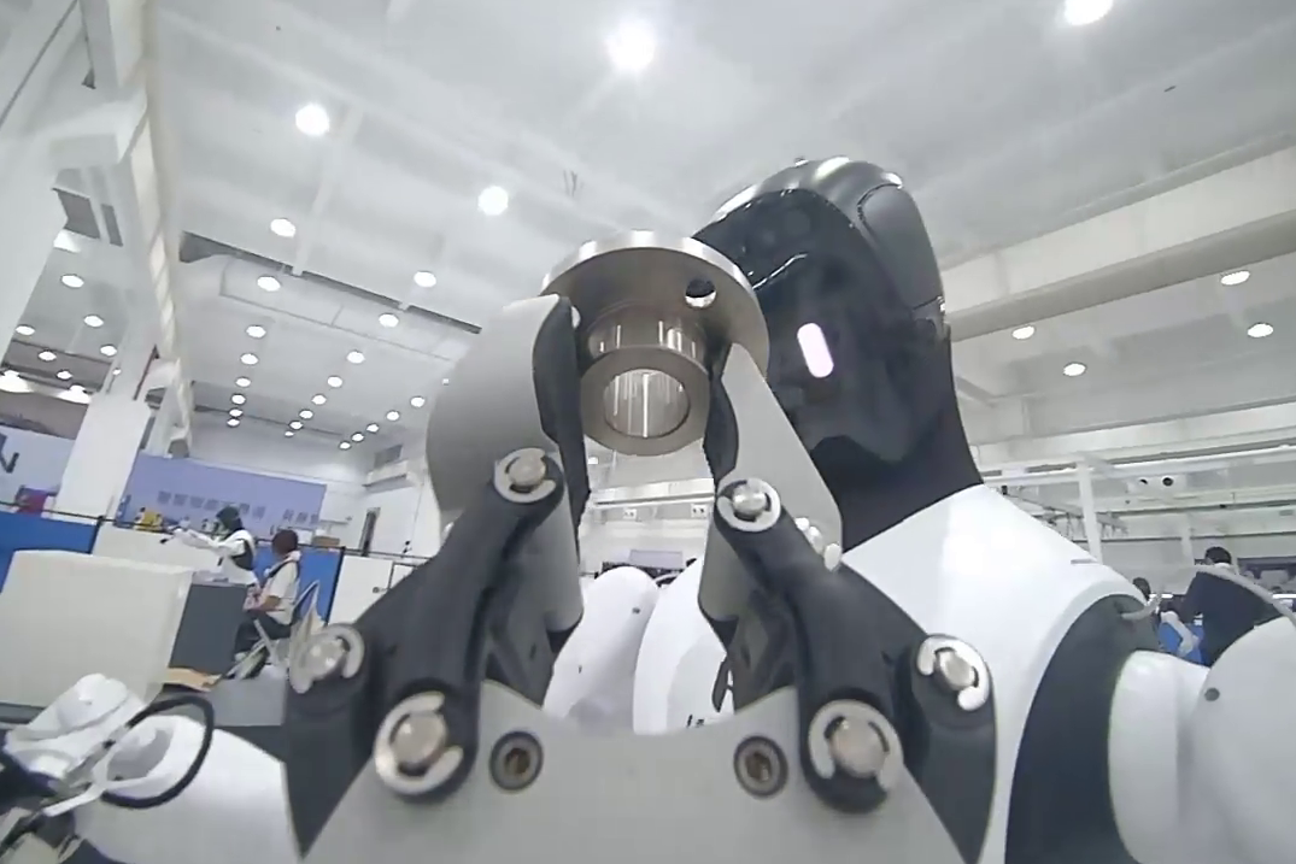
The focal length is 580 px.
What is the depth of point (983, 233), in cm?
411.1
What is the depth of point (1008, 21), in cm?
283.1
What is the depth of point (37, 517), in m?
5.072
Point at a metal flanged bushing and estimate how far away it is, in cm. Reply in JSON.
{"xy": [658, 306], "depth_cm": 12.7}
